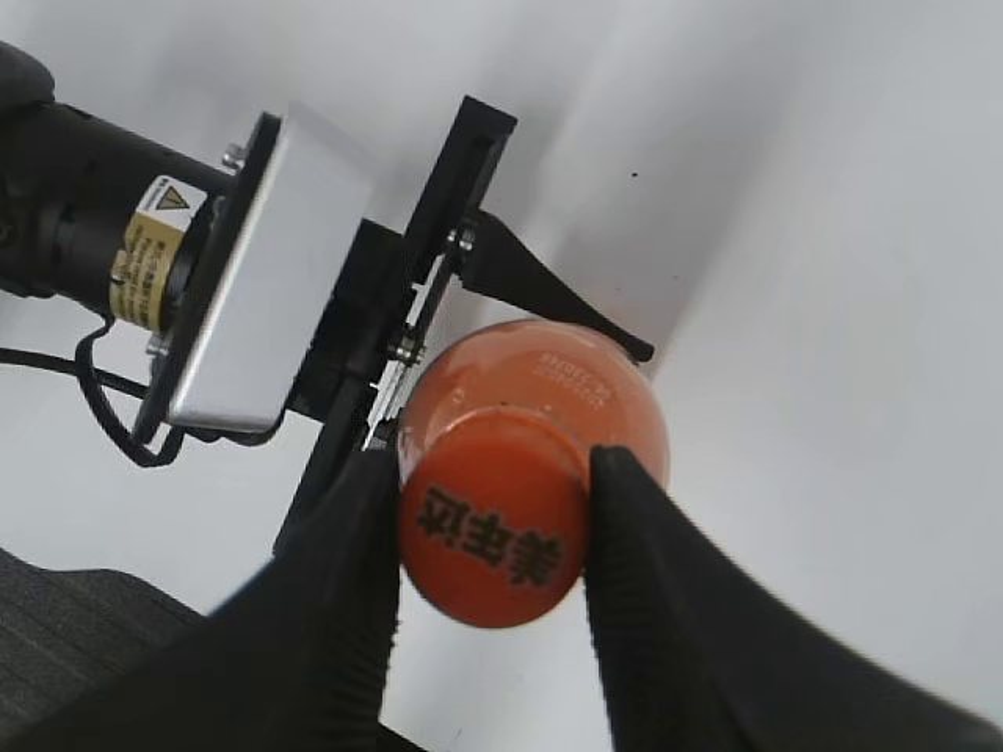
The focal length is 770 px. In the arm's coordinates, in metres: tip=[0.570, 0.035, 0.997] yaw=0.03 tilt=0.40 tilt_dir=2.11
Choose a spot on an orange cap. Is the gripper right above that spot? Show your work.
Orange cap: pixel (494, 535)
Going straight down, the gripper lands at: (498, 508)
Error right in the picture ~ 0.002 m
Error up in the picture ~ 0.000 m
Picture right, in the arm's axes = (cos(yaw), sin(yaw)) = (cos(0.03), sin(0.03)) = (1.000, 0.030)
Picture up, in the arm's axes = (-sin(yaw), cos(yaw)) = (-0.030, 1.000)
Move = error right * picture right + error up * picture up = 0.002 * (1.000, 0.030) + 0.000 * (-0.030, 1.000) = (0.002, 0.000) m
Goal = tip + move = (0.570, 0.035) + (0.002, 0.000) = (0.572, 0.035) m
Distance to move = sqrt(0.002**2 + 0.000**2) = 0.002 m
Lined up (within 0.02 m)? 0.002 < 0.02, so yes
